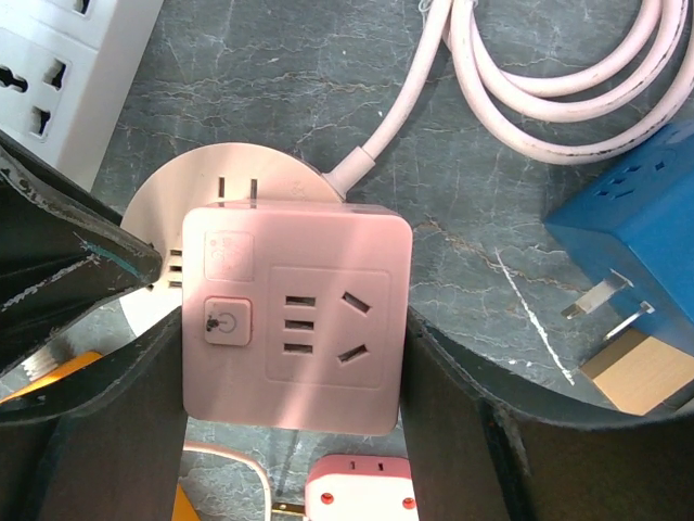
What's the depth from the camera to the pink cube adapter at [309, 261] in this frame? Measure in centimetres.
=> Roughly 11.8 cm from the viewpoint.
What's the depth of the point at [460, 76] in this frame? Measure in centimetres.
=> The point at [460, 76] sits about 18.8 cm away.
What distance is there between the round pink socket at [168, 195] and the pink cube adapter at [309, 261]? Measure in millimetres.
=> The distance is about 87 mm.
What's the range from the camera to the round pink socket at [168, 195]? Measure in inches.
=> Roughly 6.9 in.
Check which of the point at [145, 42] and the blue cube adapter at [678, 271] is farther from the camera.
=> The point at [145, 42] is further away.
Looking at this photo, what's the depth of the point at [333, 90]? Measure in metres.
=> It's roughly 0.198 m from the lens.
